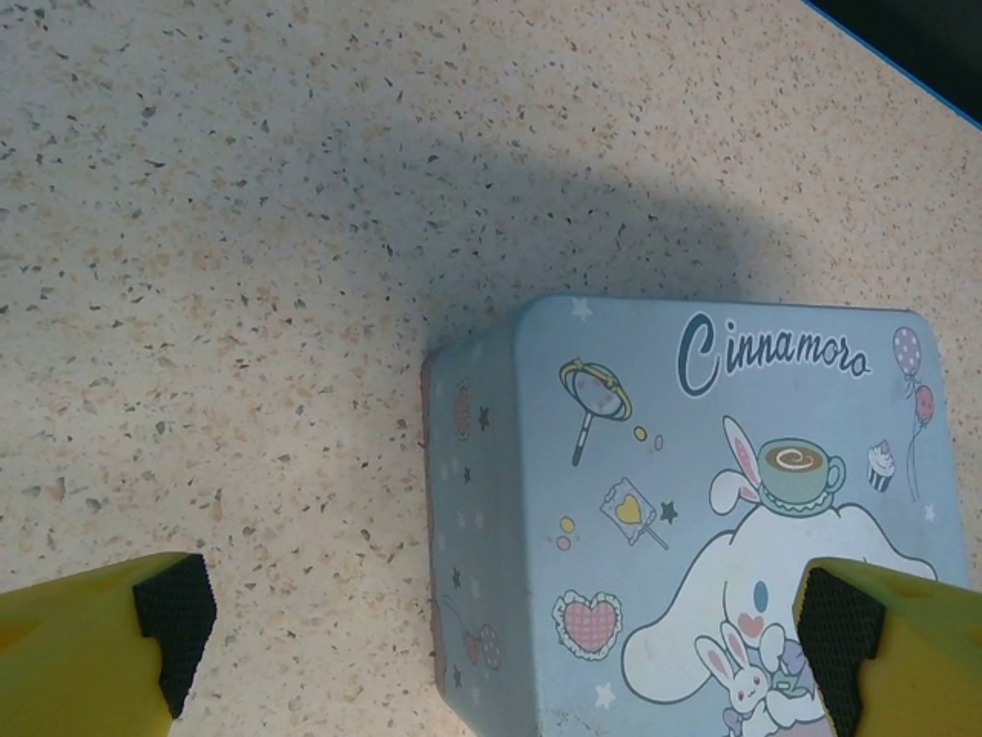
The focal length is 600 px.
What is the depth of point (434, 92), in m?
0.225
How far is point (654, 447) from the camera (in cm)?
15.3
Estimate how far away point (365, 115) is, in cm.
21.2
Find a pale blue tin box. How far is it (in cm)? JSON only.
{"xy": [646, 461], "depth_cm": 15.2}
